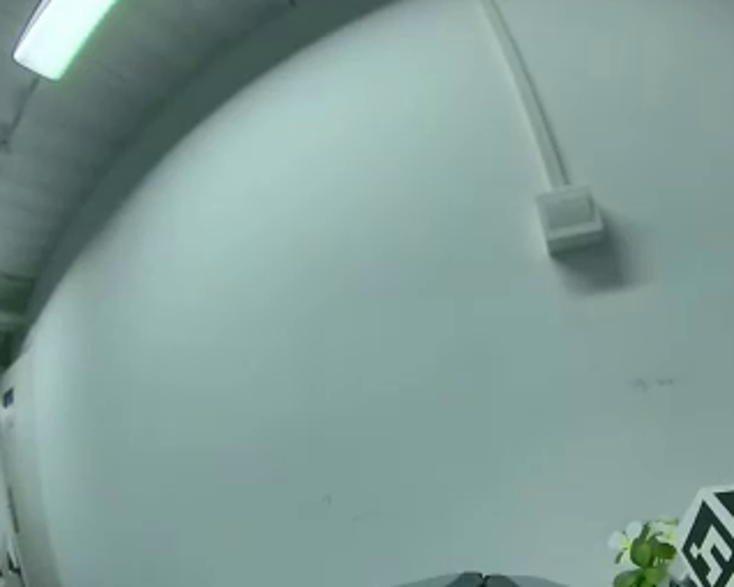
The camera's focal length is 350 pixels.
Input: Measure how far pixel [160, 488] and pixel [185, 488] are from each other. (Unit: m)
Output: Approximately 0.15 meters.
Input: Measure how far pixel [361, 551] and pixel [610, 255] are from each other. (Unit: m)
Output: Approximately 0.67 meters.
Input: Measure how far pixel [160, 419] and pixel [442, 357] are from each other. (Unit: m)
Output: Approximately 0.87 meters.
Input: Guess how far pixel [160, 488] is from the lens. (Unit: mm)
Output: Roughly 928 millimeters.
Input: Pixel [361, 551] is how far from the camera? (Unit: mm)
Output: It's about 538 millimeters away.
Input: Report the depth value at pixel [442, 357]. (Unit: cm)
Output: Around 55 centimeters.
